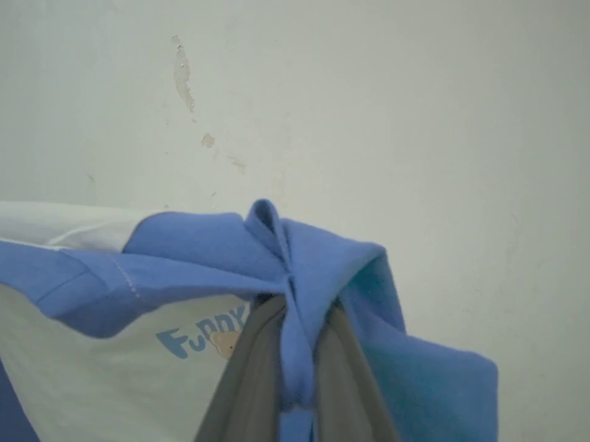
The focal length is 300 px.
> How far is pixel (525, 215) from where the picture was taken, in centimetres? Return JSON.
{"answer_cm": 27.9}
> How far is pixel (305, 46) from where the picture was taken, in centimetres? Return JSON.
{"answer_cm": 32.5}
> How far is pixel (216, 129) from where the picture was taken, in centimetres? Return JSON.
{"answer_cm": 37.4}
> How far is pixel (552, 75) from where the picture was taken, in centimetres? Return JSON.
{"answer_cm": 26.4}
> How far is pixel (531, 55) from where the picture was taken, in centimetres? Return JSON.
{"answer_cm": 26.7}
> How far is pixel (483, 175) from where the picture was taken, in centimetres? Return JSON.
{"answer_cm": 28.4}
